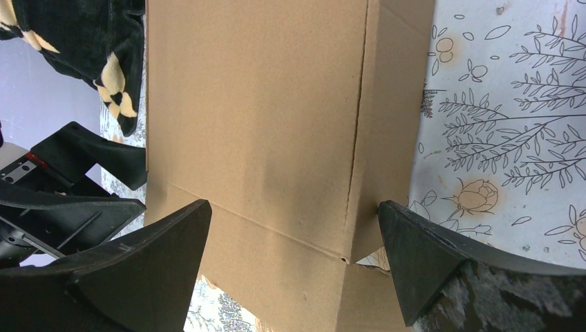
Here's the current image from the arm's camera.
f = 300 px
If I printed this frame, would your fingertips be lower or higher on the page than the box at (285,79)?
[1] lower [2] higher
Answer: [1] lower
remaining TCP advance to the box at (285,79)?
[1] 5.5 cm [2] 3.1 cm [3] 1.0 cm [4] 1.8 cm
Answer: [1] 5.5 cm
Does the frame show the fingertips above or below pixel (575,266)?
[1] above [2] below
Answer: [1] above
